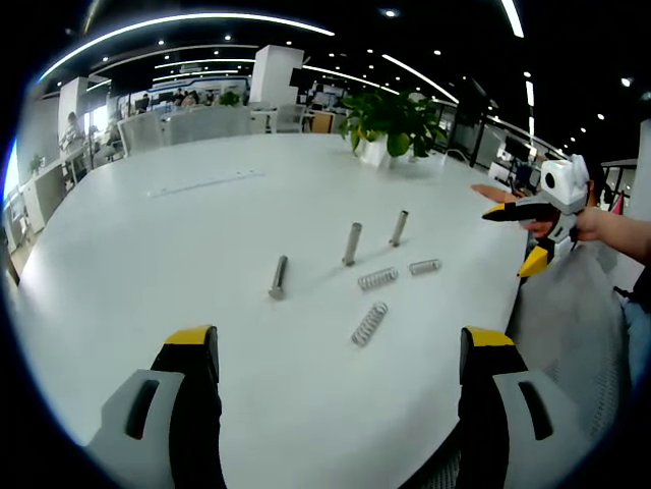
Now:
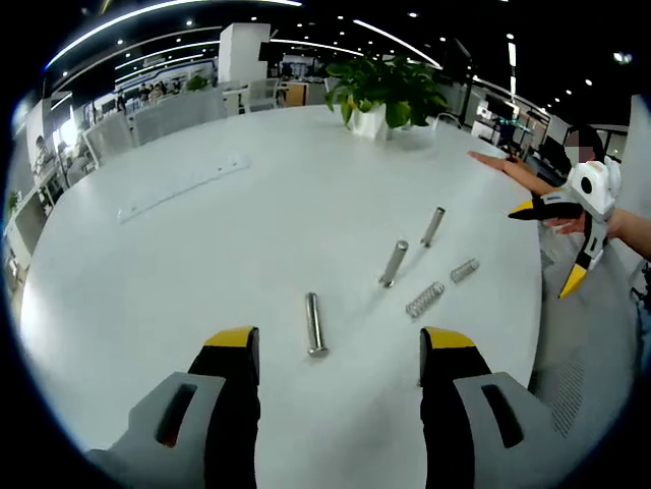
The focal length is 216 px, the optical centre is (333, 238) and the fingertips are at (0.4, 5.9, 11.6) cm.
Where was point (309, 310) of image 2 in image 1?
[279, 265]
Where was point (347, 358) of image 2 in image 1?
[300, 304]
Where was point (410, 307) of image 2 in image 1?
[361, 280]
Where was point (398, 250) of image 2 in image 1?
[353, 231]
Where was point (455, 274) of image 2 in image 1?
[413, 267]
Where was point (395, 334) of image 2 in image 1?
[344, 298]
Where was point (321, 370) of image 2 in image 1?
[277, 308]
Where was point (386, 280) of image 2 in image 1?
[347, 260]
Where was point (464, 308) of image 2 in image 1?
[417, 296]
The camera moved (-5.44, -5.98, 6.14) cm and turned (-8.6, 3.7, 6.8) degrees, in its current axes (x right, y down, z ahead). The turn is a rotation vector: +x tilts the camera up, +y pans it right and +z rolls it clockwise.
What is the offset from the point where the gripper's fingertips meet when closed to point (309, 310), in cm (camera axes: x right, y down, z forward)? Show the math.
Same point in image 1: (279, 265)
Lens distortion: small
With the camera's turn undone = (279, 265) rotated by (8.6, -3.7, -6.8) degrees = (266, 240)
Parallax in y = 240 - 310 = -70 px
Pixels from centre = 240 - 238 = 2 px
Depth = (focal length × move down - pixels from centre × move ahead) / parallax = (216 × (-5.98) - 2 × 6.14) / (-70) = (-1291.68 - 12.28) / (-70) = -1303.96 / (-70) = 18.6 cm
Right of the camera ≈ -2.2 cm
Down from the camera ≈ 6.5 cm
Offset = (right, down, depth) - fingertips = (-2.2, 6.5, 18.6) - (0.4, 5.9, 11.6) = (-2.6, 0.6, 7.0) cm
Would the fingertips close on that exact spot? no
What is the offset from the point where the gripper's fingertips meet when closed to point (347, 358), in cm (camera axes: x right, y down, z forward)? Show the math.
Same point in image 1: (300, 304)
Lens distortion: too large to triangulate
Depth by eye ≈ 16.3 cm
Right of the camera ≈ 1.2 cm
Down from the camera ≈ 10.2 cm
Offset = (right, down, depth) - fingertips = (1.2, 10.2, 16.3) - (0.4, 5.9, 11.6) = (0.8, 4.3, 4.7) cm
Would the fingertips close on that exact spot? no
